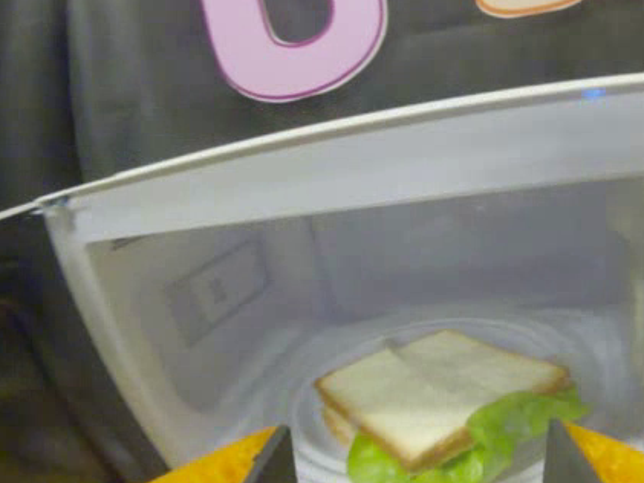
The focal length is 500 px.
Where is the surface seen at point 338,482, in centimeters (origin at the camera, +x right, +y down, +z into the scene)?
(0.4, 15.5, 25.0)

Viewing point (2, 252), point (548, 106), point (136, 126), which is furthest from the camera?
point (136, 126)

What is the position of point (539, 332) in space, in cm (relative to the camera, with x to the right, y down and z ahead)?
(17.1, 8.4, 35.9)

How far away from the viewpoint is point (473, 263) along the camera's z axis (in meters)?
0.476

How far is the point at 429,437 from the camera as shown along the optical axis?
0.238 meters

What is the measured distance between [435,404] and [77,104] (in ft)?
2.575

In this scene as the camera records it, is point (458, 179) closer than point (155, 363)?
Yes

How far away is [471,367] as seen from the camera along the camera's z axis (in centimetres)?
29.6

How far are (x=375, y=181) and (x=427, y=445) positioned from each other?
0.548 ft

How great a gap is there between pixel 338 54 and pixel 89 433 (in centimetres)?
48.8

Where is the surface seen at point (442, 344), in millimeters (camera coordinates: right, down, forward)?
(84, 84, 335)

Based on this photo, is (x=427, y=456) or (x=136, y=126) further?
(x=136, y=126)

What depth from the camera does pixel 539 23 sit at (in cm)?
41.8

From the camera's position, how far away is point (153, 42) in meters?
0.638

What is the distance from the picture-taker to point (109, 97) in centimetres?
71.0

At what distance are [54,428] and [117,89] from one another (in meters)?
0.642

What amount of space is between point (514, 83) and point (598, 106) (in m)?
0.383

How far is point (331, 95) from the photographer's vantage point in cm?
54.9

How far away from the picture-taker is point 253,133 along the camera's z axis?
61.5cm

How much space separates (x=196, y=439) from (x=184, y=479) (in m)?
0.192

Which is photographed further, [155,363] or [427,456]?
[155,363]

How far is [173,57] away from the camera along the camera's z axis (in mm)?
631

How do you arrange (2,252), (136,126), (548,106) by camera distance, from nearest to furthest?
1. (548,106)
2. (2,252)
3. (136,126)
